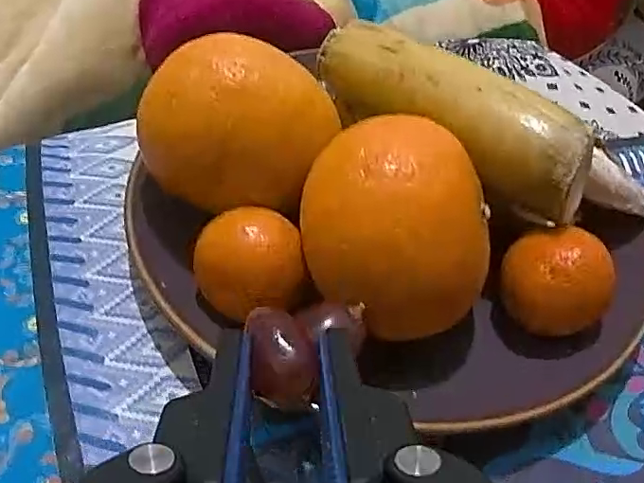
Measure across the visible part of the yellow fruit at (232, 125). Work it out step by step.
Real size ~ 5.3 cm
Edge pixels: (192, 203), (274, 48)
Size in the image = sqrt((274 - 192)**2 + (203 - 48)**2) = 175 px
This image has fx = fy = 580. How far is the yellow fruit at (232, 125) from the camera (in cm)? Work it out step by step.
Depth = focal length * real size / size in the image = 580 * 5.3 / 175 = 17.6 cm
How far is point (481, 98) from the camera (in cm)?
17.1
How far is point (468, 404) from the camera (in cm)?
14.2
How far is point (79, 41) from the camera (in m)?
0.375
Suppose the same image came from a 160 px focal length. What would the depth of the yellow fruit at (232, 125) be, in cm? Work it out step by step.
Depth = focal length * real size / size in the image = 160 * 5.3 / 175 = 4.8 cm
